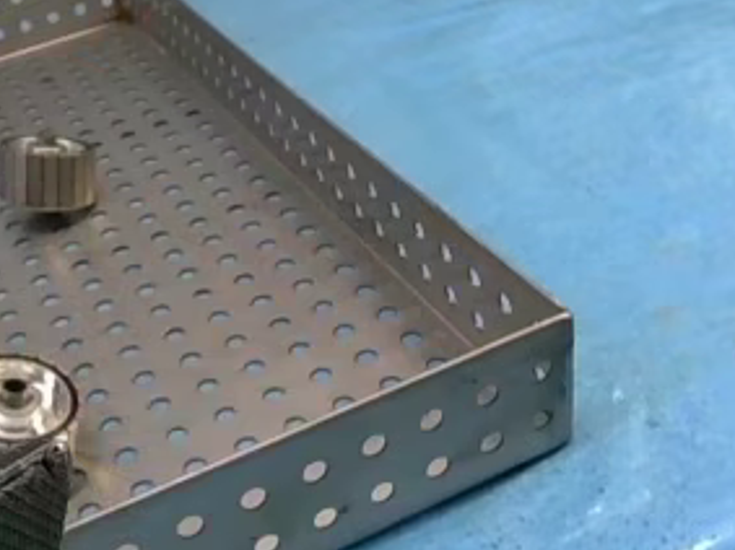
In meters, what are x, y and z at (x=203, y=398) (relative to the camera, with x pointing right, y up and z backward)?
(-0.046, -0.034, -0.279)

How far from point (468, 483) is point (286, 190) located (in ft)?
0.543

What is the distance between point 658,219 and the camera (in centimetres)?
33.0

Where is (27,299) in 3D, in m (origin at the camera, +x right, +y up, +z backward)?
(-0.114, -0.008, -0.336)

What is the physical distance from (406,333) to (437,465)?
69 millimetres

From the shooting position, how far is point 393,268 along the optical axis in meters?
0.311

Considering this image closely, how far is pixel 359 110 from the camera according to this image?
0.420 m

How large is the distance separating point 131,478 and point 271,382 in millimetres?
47

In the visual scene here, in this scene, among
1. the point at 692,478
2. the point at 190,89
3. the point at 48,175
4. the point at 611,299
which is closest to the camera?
the point at 692,478

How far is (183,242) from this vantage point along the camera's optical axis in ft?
1.152

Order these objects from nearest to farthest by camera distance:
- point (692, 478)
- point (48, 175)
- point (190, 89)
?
point (692, 478)
point (48, 175)
point (190, 89)

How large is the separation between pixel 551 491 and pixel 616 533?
18 mm

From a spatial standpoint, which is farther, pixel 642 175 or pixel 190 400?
pixel 642 175

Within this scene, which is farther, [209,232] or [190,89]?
[190,89]

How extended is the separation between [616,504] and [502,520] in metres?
0.027

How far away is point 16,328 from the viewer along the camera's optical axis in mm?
322

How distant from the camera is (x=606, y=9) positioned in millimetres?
475

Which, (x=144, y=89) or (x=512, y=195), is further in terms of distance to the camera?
(x=144, y=89)

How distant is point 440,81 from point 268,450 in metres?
0.261

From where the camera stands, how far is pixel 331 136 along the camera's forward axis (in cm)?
33.5

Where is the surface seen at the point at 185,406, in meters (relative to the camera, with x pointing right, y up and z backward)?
(-0.050, -0.036, -0.278)

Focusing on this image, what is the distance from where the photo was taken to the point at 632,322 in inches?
11.32

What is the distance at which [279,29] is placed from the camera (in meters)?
0.499
